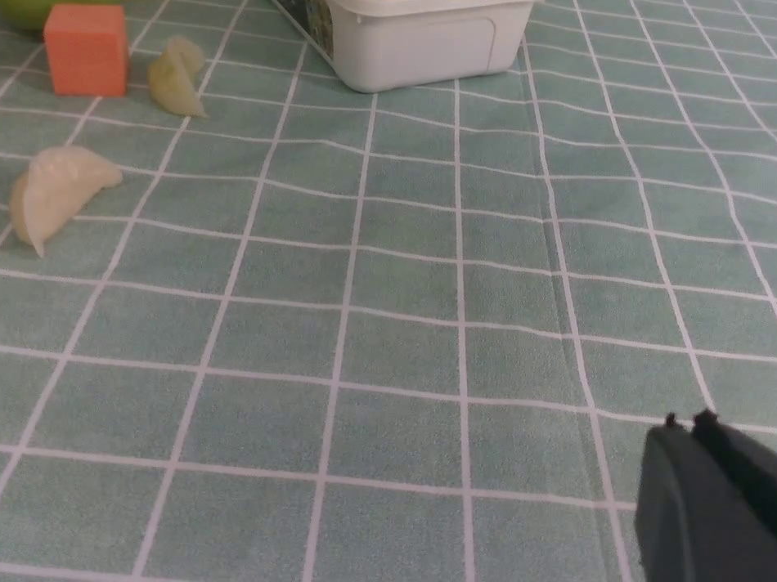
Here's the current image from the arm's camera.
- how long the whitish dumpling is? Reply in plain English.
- 49 mm.
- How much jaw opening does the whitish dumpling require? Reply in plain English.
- It's about 29 mm across.
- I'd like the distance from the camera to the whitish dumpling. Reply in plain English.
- Approximately 309 mm.
